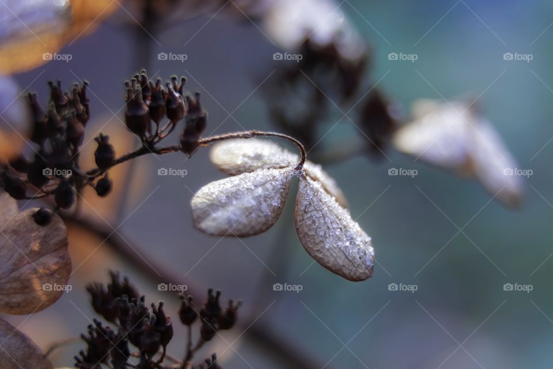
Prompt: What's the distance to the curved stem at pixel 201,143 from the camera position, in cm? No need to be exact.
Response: Roughly 11cm from the viewpoint.

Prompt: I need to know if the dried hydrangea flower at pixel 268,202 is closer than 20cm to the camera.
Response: Yes.

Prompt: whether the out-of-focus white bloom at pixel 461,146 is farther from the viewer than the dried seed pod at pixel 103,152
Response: Yes.

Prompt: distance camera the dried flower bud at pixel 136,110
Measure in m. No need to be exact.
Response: Around 0.11m.

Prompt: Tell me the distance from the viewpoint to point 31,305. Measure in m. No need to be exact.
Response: Roughly 0.11m from the viewpoint.

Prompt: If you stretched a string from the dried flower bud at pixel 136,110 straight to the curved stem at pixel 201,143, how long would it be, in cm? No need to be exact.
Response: The distance is about 1cm.

